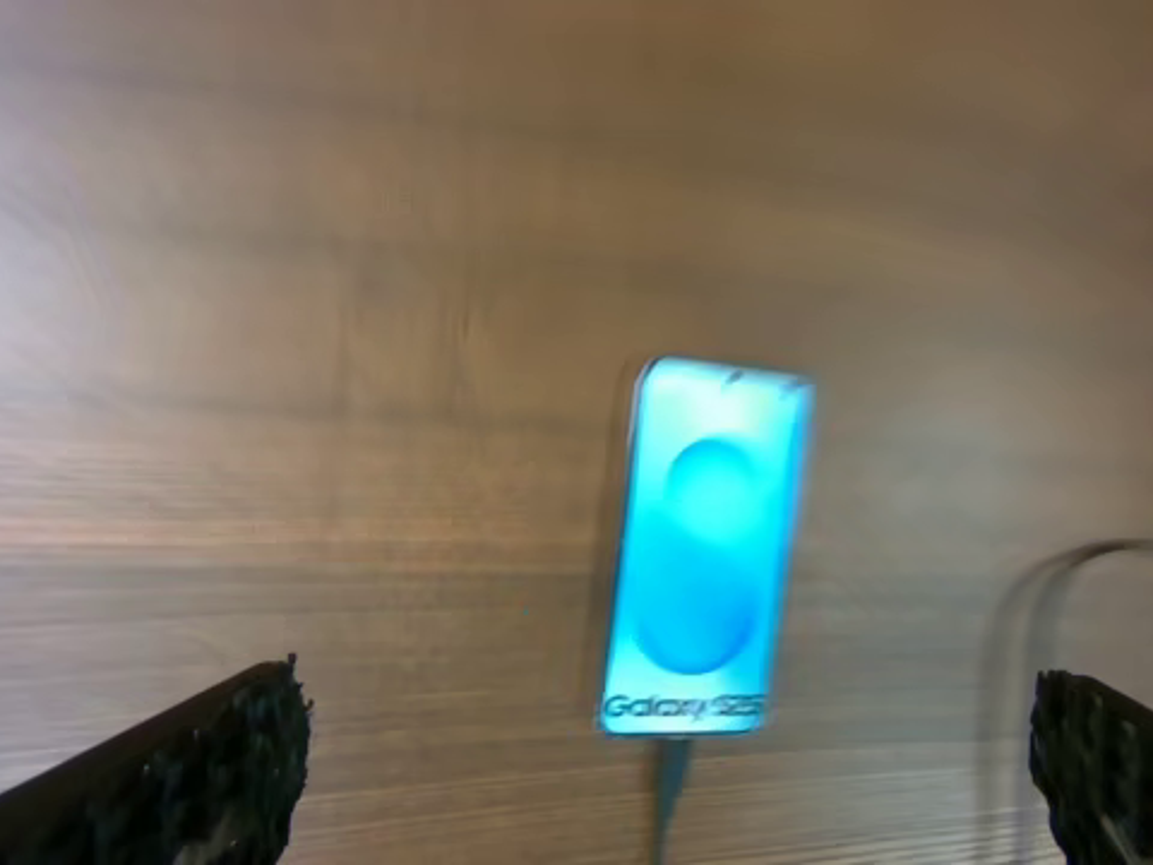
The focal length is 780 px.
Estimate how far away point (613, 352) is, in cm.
29.4
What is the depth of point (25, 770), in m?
0.244
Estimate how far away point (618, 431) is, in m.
0.297
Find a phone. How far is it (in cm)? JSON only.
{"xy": [721, 416], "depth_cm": 30.1}
